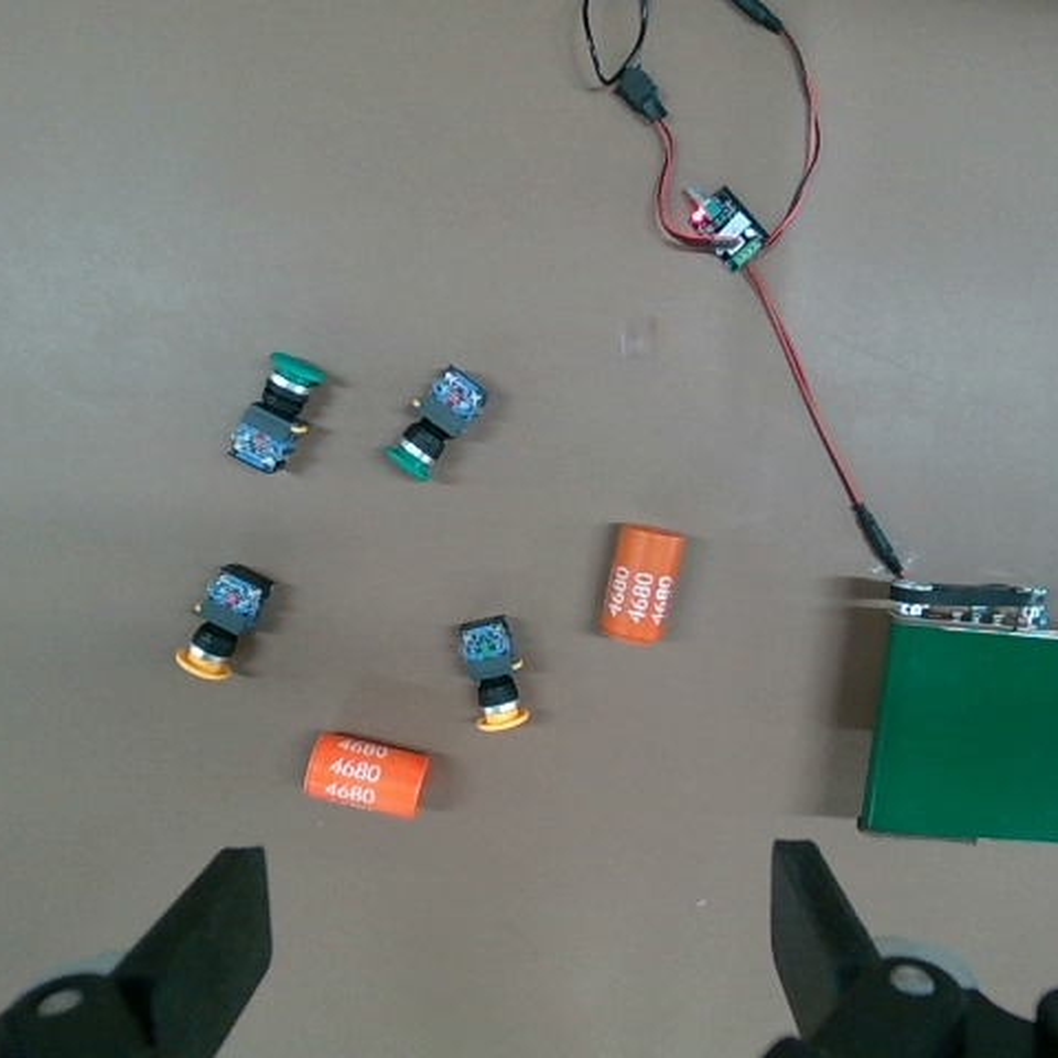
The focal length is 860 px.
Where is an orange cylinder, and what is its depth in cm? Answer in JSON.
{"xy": [644, 574], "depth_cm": 59.1}
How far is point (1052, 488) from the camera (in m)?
0.634
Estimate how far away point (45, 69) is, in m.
0.570
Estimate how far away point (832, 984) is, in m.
0.115
